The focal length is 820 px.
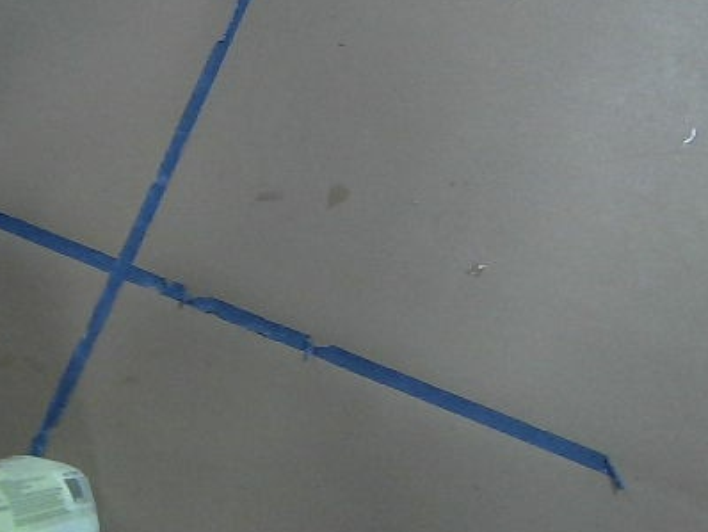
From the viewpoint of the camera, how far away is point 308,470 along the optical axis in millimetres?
478

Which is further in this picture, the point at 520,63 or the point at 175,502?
the point at 520,63

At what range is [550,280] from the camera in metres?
0.49

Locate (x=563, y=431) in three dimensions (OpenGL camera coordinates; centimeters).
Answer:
(11.7, -9.2, -47.4)

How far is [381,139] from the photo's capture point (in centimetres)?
51.0

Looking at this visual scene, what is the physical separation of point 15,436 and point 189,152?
200 mm

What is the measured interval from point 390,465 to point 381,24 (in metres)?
0.27

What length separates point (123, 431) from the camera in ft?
1.60

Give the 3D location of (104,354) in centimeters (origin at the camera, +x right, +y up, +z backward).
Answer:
(-15.0, -5.3, -49.6)

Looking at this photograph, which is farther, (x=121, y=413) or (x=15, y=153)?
(x=15, y=153)

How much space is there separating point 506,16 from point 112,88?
259 millimetres

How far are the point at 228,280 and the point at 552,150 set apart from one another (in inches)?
8.38

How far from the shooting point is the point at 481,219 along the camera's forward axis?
1.634ft

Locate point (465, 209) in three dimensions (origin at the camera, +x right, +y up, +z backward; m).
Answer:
(0.067, 0.035, -0.500)

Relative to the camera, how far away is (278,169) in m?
0.51

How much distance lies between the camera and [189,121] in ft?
1.71

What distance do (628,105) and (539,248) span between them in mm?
106

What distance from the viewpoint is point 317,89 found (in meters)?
0.52

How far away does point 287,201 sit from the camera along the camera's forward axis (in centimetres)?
50.7

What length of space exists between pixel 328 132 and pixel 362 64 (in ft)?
0.17
